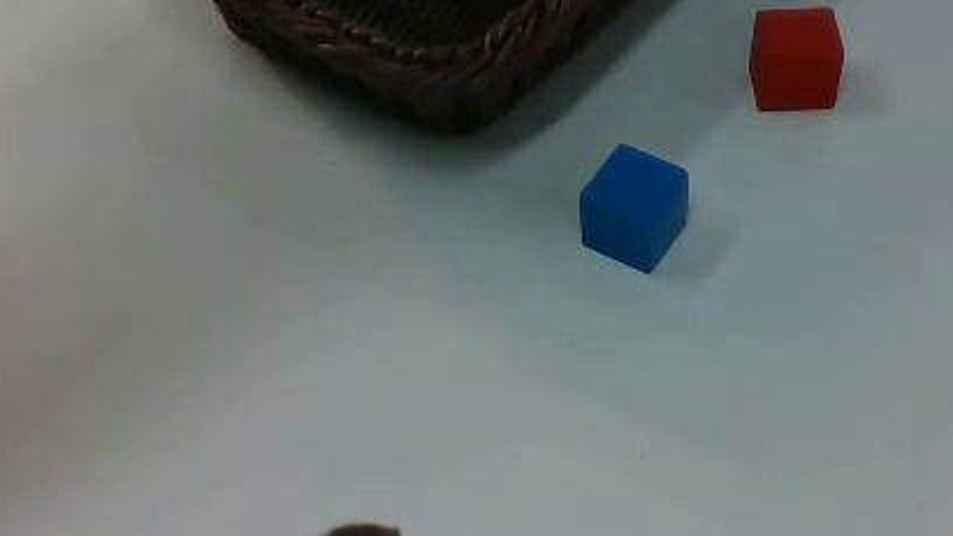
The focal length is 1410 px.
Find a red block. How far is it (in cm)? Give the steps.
Position in the image: (798, 42)
Edge pixels: (796, 10), (796, 110)
Size in the image = 110 - 10 = 100 px
Physical size ~ 3.8 cm
Depth = focal length * physical size / size in the image = 1410 * 3.8 / 100 = 53.6 cm
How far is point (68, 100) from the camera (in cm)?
57.5
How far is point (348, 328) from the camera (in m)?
0.490
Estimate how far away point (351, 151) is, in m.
0.549
